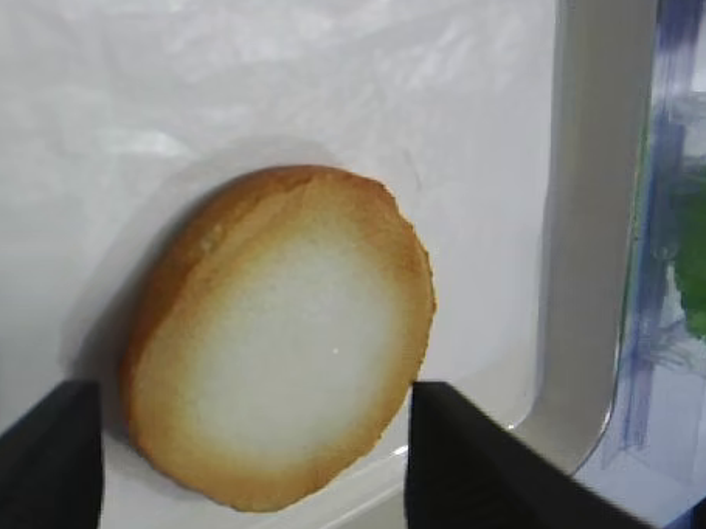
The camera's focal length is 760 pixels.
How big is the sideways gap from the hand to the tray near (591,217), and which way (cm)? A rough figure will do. right 11 centimetres
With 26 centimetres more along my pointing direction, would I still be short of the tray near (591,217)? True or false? false
